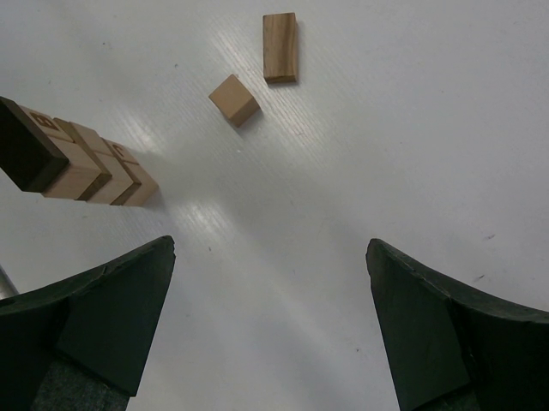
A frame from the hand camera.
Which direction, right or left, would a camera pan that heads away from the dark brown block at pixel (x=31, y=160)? Right.
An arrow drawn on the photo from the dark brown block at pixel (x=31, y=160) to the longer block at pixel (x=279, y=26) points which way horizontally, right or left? Right.
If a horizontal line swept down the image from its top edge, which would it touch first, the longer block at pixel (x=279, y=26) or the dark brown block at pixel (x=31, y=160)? The longer block.
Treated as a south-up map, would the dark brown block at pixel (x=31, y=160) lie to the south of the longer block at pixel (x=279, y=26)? No.
